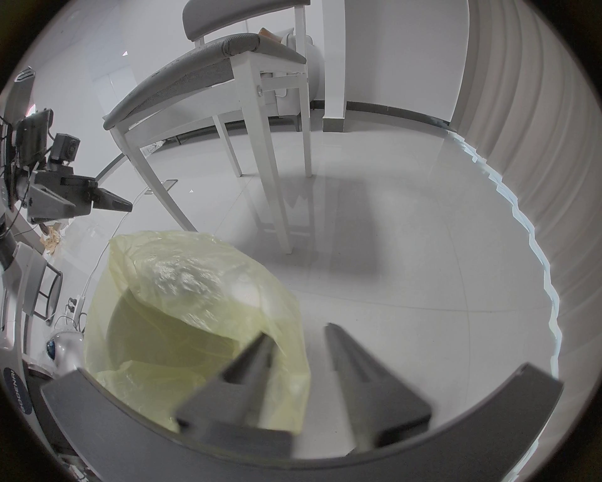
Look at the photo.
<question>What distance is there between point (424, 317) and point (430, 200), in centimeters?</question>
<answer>It's about 46.4 centimeters.</answer>
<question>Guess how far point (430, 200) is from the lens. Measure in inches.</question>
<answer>20.8 inches or so.</answer>
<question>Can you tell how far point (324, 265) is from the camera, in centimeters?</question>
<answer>Roughly 41.8 centimeters from the viewpoint.</answer>
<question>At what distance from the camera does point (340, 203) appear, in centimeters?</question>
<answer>Maybe 54.2 centimeters.</answer>
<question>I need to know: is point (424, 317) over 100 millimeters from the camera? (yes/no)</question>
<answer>yes</answer>
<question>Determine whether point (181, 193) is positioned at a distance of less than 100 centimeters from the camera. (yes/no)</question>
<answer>yes</answer>
